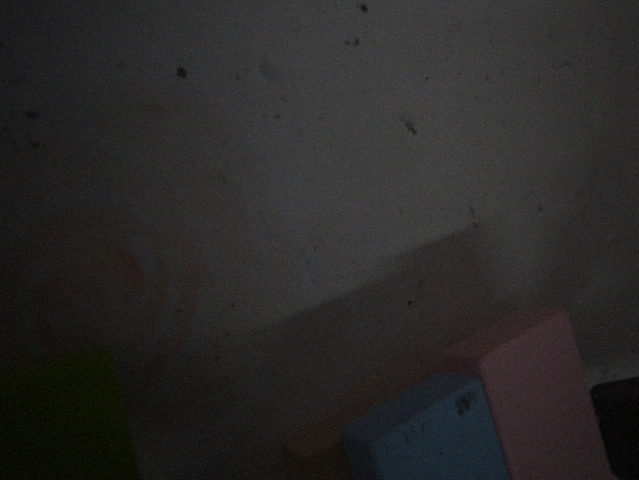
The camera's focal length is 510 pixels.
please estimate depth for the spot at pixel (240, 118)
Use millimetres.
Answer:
122 millimeters
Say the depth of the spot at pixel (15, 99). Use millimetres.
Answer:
107 millimeters
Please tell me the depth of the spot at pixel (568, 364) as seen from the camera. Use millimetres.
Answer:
114 millimeters
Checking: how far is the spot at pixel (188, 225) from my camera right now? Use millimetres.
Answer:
115 millimeters
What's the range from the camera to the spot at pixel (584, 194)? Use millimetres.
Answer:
162 millimeters
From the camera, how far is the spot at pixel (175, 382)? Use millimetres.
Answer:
111 millimeters
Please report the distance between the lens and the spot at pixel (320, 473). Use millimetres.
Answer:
105 millimeters
